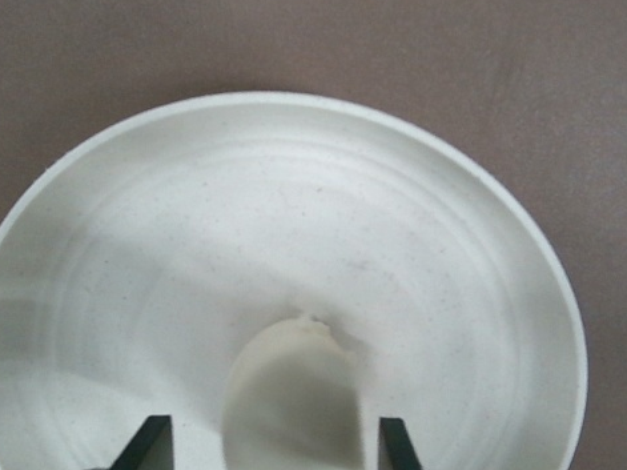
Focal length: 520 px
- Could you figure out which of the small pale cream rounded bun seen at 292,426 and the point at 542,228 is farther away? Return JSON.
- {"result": "point at 542,228"}
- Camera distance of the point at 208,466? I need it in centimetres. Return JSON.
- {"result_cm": 19.5}
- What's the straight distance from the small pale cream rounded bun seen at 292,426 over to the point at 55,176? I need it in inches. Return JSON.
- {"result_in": 3.7}
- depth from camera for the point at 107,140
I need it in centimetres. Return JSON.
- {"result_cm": 13.8}
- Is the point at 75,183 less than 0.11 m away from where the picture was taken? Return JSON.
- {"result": false}
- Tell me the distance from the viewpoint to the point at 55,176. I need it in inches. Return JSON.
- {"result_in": 5.6}
